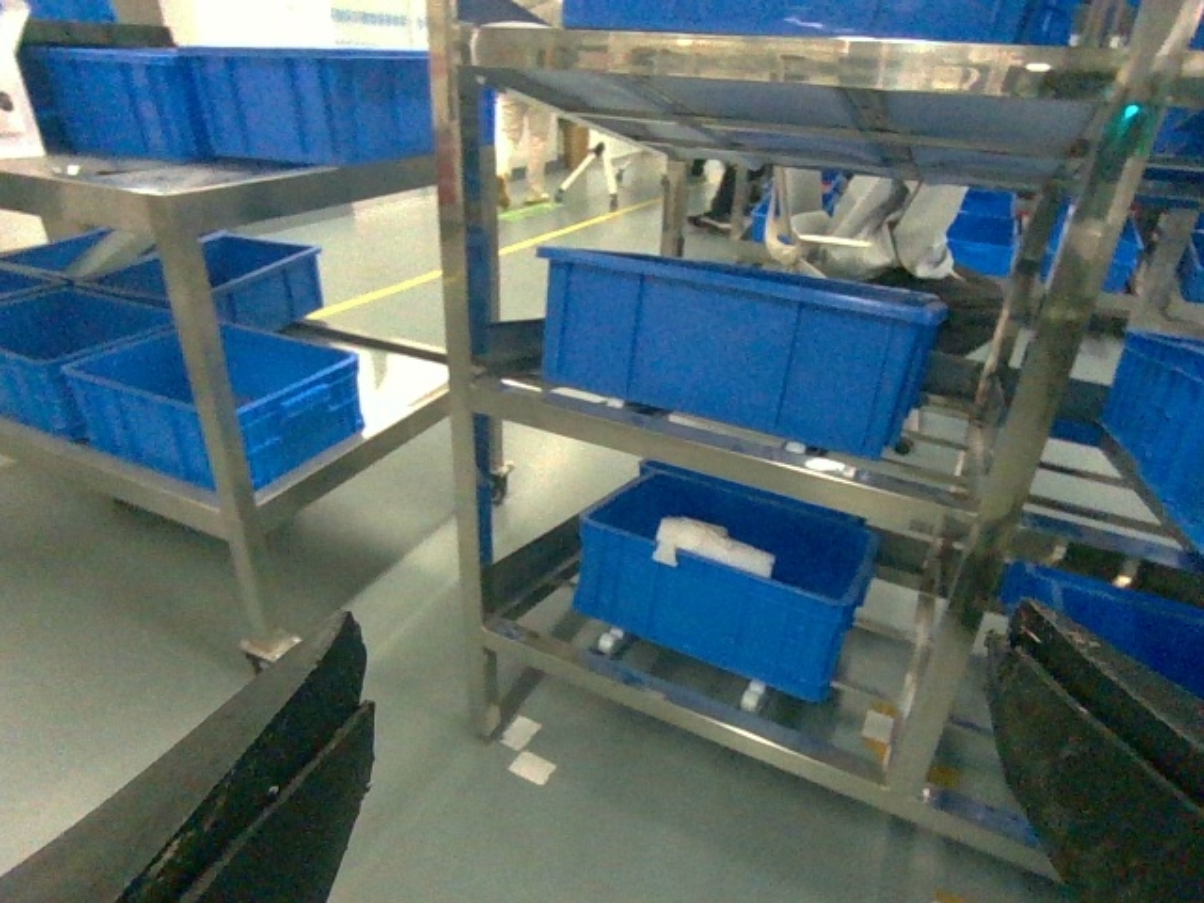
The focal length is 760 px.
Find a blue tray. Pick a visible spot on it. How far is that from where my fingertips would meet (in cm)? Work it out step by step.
Where the fingertips would meet: pixel (685, 642), depth ≈ 10.0 cm
Blue tray: pixel (776, 631), depth ≈ 111.0 cm
Ahead = object depth − fingertip depth = 111.0 − 10.0 = 101.0 cm
Right of the fingertips ≈ 22.0 cm
Down from the fingertips ≈ 21.2 cm
Straight-line distance = √(ahead² + right² + down²) = √(101.0² + 22.0² + 21.2²) = 105.5 cm
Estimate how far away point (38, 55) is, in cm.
137.5
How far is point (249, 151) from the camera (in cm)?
133.6
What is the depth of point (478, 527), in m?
1.132
